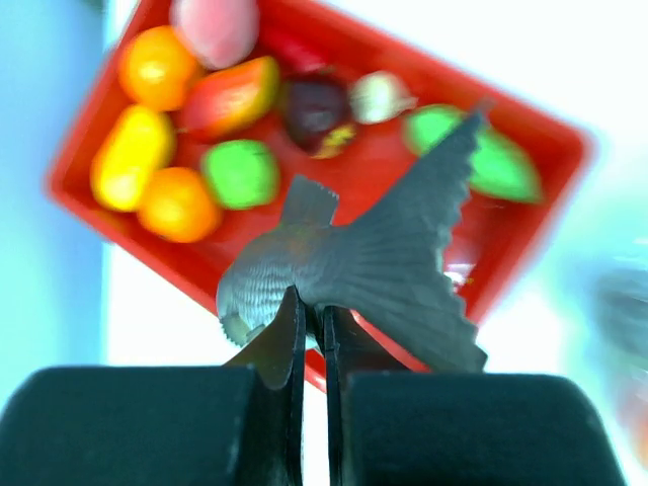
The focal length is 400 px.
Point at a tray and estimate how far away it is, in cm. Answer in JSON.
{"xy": [496, 233], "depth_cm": 36.8}
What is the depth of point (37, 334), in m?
0.44
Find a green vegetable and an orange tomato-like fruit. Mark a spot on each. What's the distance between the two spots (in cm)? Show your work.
Green vegetable: at (239, 167), depth ≈ 37.5 cm
Orange tomato-like fruit: at (178, 212), depth ≈ 38.1 cm
Difference in the image plane ≈ 7.3 cm
Depth difference = 38.1 - 37.5 = 0.6 cm
Straight-line distance = √(difference in the image plane² + depth difference²) = √(7.3² + 0.6²) = 7.3 cm
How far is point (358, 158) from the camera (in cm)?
41.5
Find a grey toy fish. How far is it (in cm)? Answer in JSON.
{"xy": [375, 265], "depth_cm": 11.5}
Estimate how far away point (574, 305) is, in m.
0.38
